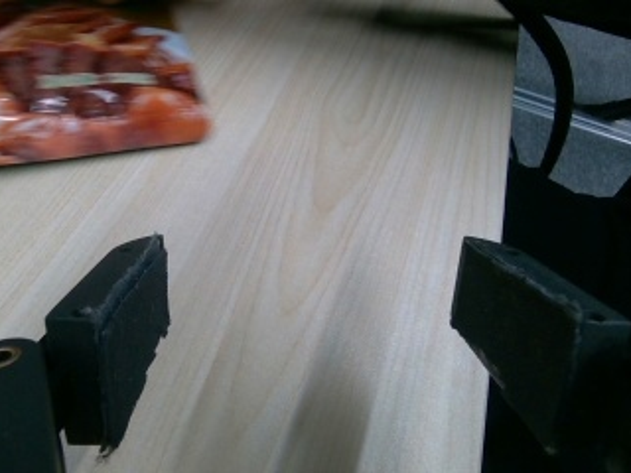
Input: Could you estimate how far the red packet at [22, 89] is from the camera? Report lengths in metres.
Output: In camera coordinates, the red packet at [22, 89] has a depth of 0.156 metres.
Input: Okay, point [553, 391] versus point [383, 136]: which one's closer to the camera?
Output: Of point [553, 391] and point [383, 136], the camera is closer to point [553, 391].
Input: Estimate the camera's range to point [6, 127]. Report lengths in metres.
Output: Measured from the camera, point [6, 127] is 0.147 metres away.
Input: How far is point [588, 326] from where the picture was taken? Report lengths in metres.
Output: In camera coordinates, point [588, 326] has a depth of 0.069 metres.
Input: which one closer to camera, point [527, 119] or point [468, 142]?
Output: For point [527, 119] versus point [468, 142], closer to the camera is point [468, 142].
